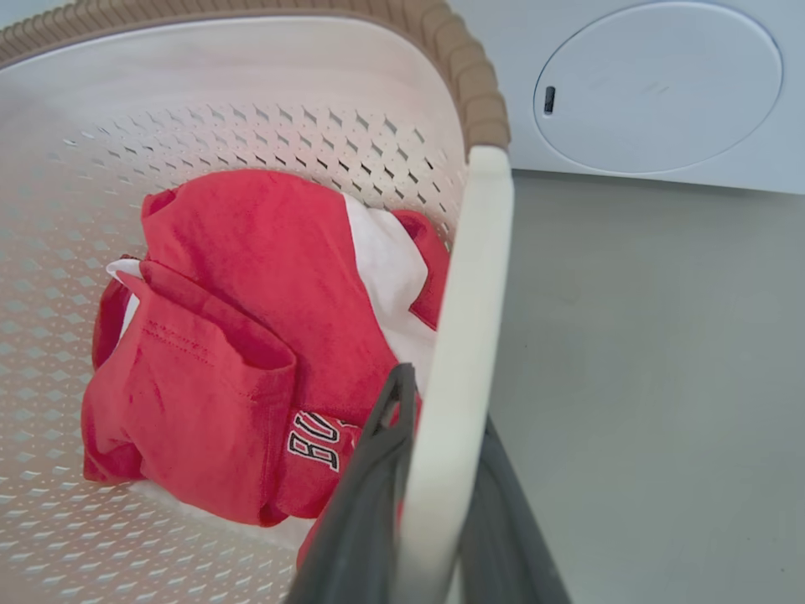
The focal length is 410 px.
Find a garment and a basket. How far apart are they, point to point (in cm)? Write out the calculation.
Garment: pixel (232, 391), depth ≈ 17.5 cm
Basket: pixel (128, 95), depth ≈ 17.7 cm
Gap in the image plane ≈ 13.8 cm
Depth gap = 17.7 − 17.5 = 0.2 cm
Straight-line distance = √(gap in the image plane² + depth gap²) = √(13.8² + 0.2²) = 13.8 cm
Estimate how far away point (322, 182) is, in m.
0.197
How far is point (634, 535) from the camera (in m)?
0.205
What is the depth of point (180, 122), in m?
0.187
